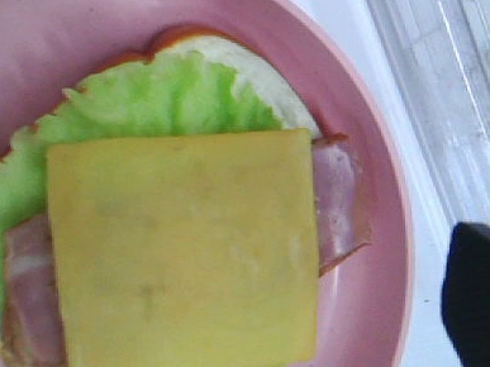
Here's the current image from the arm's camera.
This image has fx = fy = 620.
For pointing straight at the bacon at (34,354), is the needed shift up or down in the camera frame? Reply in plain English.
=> Looks like down.
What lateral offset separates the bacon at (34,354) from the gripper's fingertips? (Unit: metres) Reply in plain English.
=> Probably 0.04m to the left.
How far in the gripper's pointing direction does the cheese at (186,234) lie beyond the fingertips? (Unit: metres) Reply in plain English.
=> Roughly 0.06m.
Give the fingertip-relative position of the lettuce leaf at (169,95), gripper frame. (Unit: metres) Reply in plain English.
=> 0.01m to the left, 0.00m up and 0.09m forward.
